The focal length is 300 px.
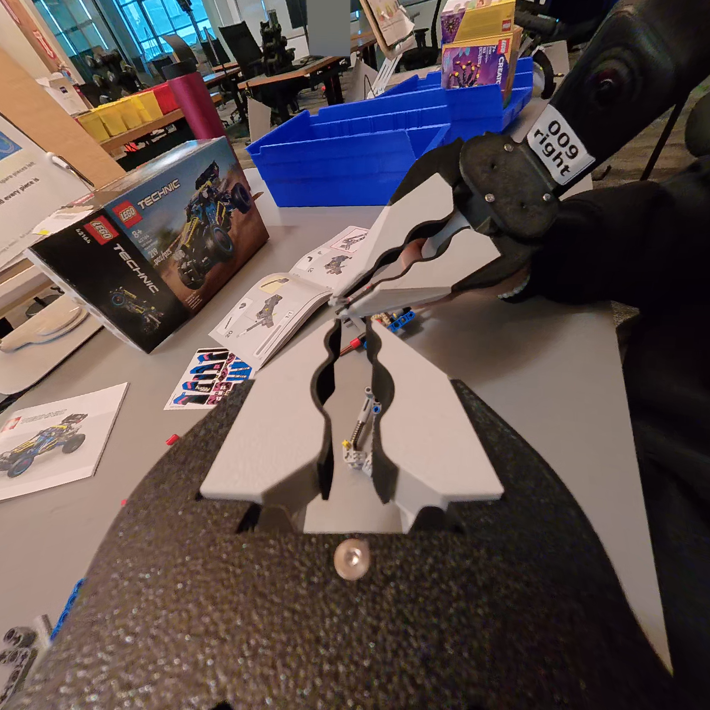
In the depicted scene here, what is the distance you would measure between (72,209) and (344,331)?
0.291 meters

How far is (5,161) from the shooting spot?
317 millimetres

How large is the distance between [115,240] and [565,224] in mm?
411

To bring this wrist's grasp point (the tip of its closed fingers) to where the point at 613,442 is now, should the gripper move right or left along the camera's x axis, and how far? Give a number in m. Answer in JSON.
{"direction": "right", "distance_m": 0.168}

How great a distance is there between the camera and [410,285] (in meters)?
0.163

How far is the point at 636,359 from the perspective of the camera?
0.232m

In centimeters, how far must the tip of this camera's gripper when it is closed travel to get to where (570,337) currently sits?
20.9

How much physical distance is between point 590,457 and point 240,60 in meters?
4.243

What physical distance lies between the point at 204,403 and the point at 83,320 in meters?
0.300

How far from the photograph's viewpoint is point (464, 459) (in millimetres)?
71

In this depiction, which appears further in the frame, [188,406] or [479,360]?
[188,406]

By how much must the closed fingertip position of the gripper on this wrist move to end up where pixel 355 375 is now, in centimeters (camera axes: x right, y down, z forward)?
(0.0, 3.3, 12.0)

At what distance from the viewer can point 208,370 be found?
31.5cm

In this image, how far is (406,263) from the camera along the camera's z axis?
232mm

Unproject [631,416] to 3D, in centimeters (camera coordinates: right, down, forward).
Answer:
(19.5, 4.3, 21.0)

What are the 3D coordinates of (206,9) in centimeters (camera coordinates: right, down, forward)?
(-247.5, -575.5, 496.6)

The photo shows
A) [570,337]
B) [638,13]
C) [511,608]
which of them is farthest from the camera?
[570,337]

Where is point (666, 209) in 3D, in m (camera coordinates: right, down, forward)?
(0.242, -0.113, 0.231)

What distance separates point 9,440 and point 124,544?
1.275ft

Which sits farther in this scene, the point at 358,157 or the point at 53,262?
the point at 358,157

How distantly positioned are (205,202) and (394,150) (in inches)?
10.19

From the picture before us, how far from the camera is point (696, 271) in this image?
235 mm

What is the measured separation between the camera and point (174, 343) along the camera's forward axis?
1.169ft

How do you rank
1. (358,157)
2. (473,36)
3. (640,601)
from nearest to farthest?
(640,601)
(358,157)
(473,36)

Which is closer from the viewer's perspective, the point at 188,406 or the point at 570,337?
the point at 570,337

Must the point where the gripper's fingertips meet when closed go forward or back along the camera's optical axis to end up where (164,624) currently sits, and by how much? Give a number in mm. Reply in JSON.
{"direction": "back", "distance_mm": 110}

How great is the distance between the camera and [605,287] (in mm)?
260
